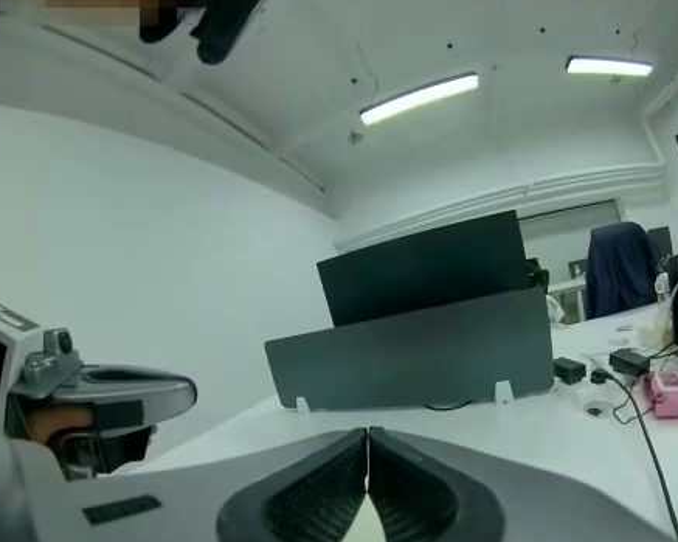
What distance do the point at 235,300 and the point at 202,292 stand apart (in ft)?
0.857

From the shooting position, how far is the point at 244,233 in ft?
6.678

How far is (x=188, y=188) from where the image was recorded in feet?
5.447

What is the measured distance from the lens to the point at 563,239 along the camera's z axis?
2518 millimetres

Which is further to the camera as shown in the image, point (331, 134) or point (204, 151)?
point (331, 134)

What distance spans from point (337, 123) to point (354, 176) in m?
1.104

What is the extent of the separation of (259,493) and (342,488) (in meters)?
0.038

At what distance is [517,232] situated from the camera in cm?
53.5

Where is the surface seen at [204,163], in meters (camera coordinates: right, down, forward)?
(-1.153, -0.939, 1.884)

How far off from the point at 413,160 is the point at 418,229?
1048 millimetres

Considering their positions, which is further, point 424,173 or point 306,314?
point 424,173

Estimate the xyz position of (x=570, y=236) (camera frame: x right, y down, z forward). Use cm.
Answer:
(324.1, -65.4, 247.2)

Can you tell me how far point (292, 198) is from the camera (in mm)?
2994

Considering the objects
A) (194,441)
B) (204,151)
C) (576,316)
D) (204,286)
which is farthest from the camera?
(576,316)

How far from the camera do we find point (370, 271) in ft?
2.281

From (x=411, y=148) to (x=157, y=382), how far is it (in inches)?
153.14

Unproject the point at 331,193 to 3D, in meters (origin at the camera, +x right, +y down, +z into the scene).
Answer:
(-0.142, -1.305, 3.969)

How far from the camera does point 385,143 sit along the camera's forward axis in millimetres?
3260

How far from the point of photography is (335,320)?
0.746 metres

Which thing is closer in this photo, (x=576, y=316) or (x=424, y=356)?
(x=424, y=356)

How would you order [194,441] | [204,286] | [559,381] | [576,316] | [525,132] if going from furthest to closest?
[525,132], [576,316], [204,286], [194,441], [559,381]

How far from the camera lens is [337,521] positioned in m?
0.058

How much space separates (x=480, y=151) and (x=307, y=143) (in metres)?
2.332
